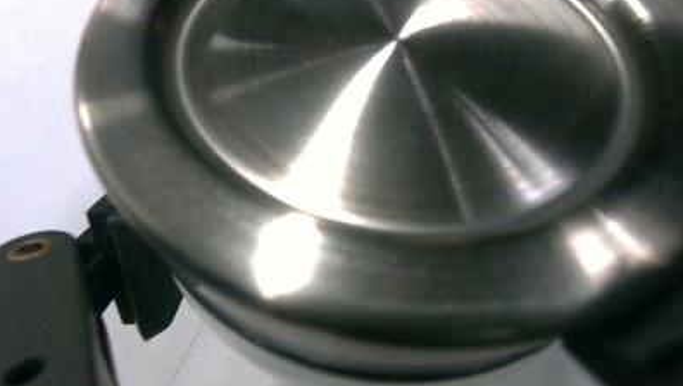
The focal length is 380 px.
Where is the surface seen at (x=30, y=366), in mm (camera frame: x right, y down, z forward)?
(-43, 24, 51)

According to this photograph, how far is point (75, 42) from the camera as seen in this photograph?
0.925ft

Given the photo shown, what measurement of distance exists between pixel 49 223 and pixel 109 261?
0.581ft

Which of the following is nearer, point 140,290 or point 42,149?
point 140,290

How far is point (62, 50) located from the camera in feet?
0.908

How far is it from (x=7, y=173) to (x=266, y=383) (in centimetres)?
20.2

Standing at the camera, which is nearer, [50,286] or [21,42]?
[50,286]

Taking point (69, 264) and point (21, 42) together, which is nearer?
point (69, 264)

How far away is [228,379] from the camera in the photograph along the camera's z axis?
178 millimetres

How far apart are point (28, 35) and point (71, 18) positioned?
3.3 centimetres

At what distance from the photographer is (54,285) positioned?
0.206 ft

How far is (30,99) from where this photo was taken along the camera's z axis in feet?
0.825

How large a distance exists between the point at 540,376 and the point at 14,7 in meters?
0.451

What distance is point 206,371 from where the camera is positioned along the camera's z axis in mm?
179

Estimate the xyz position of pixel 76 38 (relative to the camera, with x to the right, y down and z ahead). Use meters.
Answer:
(-0.205, -0.119, 0.284)

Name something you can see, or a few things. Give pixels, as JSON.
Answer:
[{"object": "brushed lid", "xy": [401, 118]}]

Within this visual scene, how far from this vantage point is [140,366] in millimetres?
178

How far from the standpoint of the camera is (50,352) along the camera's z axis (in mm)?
52
